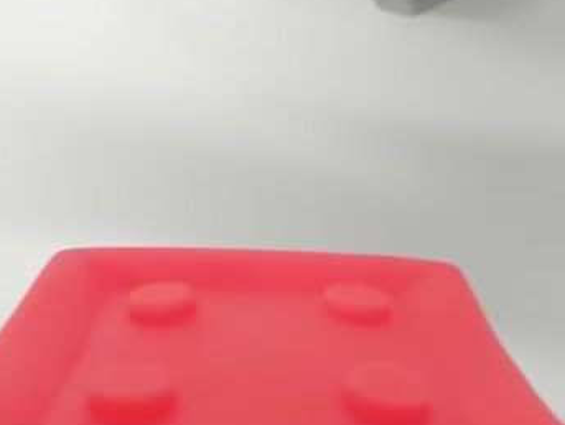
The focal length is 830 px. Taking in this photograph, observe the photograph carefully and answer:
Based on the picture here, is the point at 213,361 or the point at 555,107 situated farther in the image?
the point at 555,107

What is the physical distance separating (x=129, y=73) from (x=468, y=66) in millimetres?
95

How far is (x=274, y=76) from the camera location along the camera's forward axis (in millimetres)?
236

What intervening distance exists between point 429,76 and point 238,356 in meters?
0.169

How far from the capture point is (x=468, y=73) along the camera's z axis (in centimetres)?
23.7

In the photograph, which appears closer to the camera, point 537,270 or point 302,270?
point 302,270

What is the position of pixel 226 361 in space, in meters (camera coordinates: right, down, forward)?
(-0.006, 0.015, 0.082)

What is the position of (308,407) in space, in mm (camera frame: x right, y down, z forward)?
(2, 17, 74)

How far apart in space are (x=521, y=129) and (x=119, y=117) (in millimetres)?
114

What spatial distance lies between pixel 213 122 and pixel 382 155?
0.163 ft

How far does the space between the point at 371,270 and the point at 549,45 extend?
0.508ft

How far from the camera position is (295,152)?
0.792ft

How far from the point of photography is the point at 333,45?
0.234m

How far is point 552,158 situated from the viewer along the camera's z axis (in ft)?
0.799

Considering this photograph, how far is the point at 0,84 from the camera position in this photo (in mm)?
235

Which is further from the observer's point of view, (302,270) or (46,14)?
(46,14)

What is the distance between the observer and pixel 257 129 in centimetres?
24.0

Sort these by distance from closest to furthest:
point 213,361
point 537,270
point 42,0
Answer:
point 213,361 < point 42,0 < point 537,270

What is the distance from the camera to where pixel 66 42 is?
23.3 centimetres

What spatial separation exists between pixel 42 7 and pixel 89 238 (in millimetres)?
66

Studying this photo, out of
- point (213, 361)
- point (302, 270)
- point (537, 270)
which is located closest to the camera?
point (213, 361)

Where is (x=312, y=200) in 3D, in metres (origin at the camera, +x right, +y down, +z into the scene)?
(0.009, -0.004, 0.245)

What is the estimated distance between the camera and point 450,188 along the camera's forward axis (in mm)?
245
